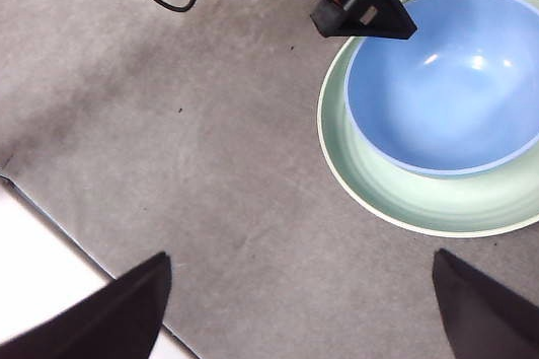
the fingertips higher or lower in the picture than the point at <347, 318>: higher
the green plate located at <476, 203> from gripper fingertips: 222 millimeters
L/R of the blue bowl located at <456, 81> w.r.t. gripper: right
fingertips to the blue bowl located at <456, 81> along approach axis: 247 millimeters
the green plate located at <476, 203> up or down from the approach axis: down
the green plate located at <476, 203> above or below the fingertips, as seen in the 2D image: above
